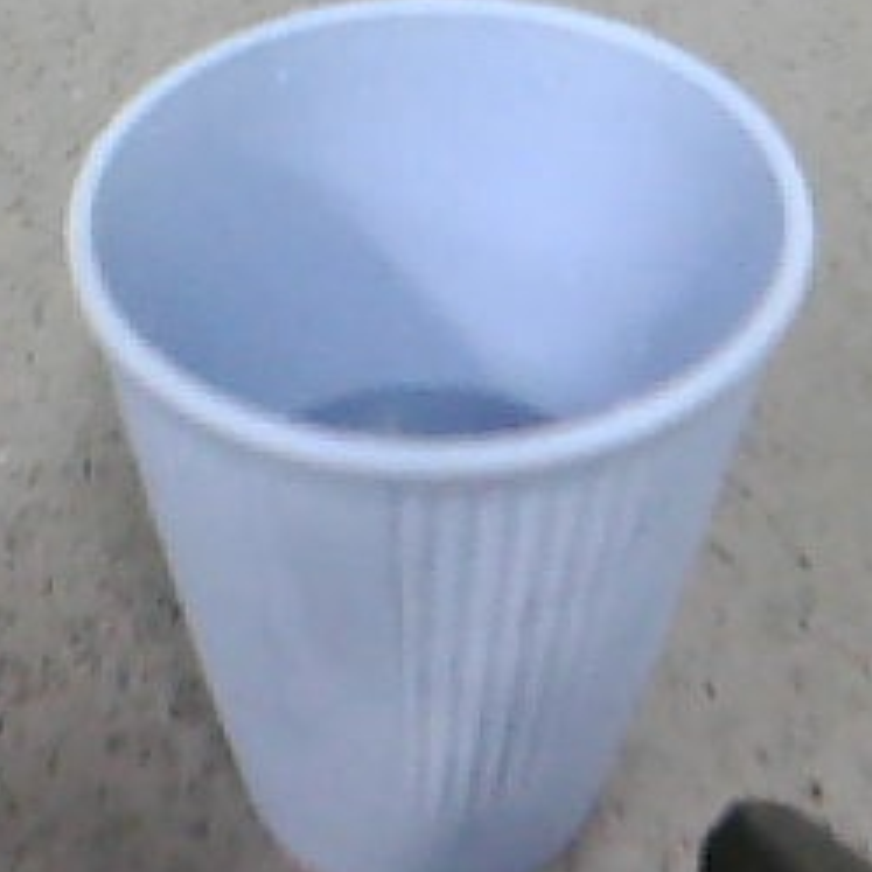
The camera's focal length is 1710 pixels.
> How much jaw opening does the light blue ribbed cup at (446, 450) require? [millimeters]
I'd estimate 74 mm.
